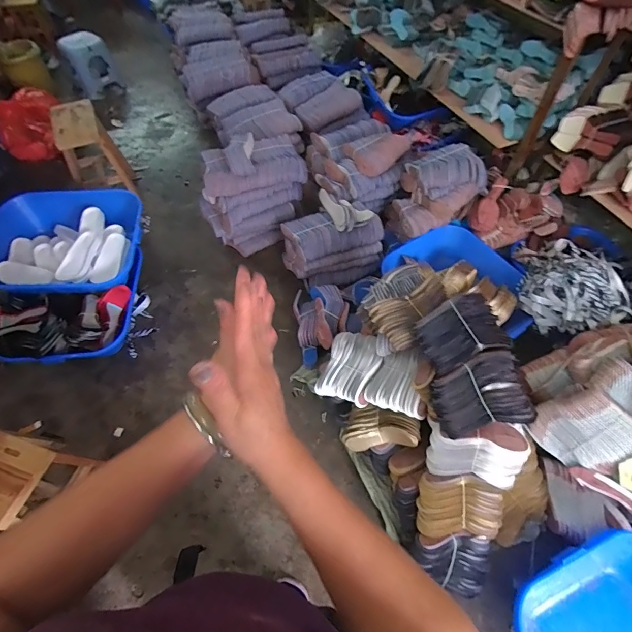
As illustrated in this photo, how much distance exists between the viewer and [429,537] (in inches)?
45.26

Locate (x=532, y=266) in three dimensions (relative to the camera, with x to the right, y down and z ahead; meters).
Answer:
(0.936, -0.214, 1.650)

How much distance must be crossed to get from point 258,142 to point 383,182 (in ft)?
2.00

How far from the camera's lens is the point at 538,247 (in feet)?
5.62

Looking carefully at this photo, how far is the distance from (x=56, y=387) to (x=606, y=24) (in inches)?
94.25

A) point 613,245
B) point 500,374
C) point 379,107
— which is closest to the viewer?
point 500,374

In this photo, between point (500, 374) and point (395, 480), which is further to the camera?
point (395, 480)

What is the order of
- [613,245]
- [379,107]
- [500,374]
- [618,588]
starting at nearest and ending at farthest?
1. [500,374]
2. [618,588]
3. [613,245]
4. [379,107]

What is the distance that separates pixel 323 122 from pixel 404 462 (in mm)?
2026

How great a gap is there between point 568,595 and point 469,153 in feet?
5.28

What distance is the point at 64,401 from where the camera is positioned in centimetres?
155.5

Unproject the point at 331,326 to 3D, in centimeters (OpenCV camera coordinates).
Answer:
(6.3, 4.2, 154.3)

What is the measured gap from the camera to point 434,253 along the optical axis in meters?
1.83

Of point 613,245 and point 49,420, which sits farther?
point 613,245

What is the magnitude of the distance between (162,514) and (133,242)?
104.0 centimetres

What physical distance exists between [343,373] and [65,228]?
1468 mm

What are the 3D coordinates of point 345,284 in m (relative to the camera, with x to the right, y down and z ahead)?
(0.142, -0.152, 1.829)

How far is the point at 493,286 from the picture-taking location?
165.5 cm

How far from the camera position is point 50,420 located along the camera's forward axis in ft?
4.98

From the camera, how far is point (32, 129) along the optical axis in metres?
2.15

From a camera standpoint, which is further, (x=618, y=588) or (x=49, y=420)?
(x=49, y=420)

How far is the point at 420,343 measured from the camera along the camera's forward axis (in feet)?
3.65

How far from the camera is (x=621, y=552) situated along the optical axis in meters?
1.17
